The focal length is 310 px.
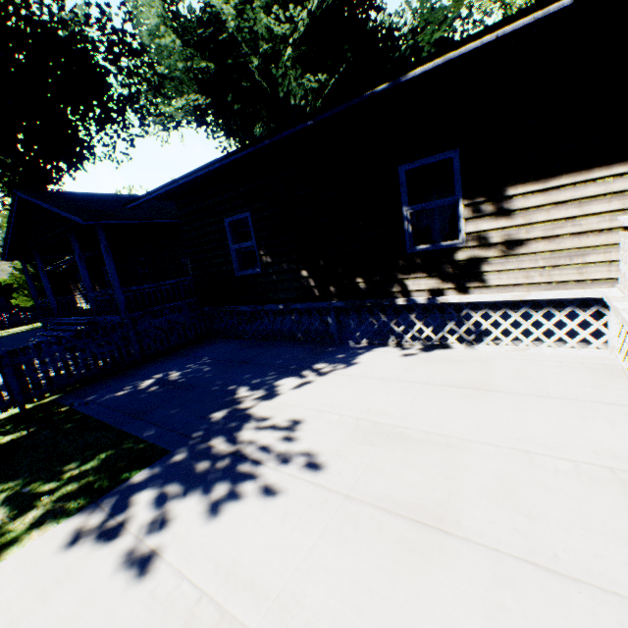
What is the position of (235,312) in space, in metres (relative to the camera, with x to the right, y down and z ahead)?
(-2.42, -0.05, 9.61)

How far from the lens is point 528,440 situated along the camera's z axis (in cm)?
331

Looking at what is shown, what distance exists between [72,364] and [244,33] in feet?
113

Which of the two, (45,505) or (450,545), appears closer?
(450,545)

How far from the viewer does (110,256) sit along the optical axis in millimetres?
11266

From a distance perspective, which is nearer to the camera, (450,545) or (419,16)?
(450,545)

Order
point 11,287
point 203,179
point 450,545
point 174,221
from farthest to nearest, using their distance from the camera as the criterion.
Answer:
point 11,287 > point 174,221 > point 203,179 > point 450,545

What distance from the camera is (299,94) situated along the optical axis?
29.1 meters

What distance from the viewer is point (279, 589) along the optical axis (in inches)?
88.0

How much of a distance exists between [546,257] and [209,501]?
573 centimetres

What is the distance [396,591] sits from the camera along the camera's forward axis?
2102mm

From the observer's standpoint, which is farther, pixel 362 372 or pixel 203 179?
pixel 203 179

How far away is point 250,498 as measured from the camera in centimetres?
313

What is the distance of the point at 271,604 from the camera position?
214 cm

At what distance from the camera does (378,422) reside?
408 centimetres

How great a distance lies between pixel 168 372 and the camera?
25.1 ft

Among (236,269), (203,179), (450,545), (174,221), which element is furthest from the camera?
(174,221)

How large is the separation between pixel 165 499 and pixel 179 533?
0.57 meters

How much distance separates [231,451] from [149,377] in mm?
4564

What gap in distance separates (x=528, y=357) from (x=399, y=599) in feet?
14.8

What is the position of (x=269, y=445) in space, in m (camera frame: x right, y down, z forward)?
(-0.56, 1.67, 3.96)

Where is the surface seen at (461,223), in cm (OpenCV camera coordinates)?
(256, -157, 544)

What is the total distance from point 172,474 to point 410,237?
541cm
